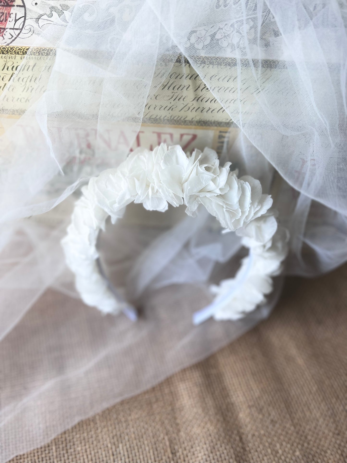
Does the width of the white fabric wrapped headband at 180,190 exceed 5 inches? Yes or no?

Yes.

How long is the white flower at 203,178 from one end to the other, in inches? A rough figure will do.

It's about 2 inches long.

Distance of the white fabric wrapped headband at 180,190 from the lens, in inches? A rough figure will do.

14 inches.

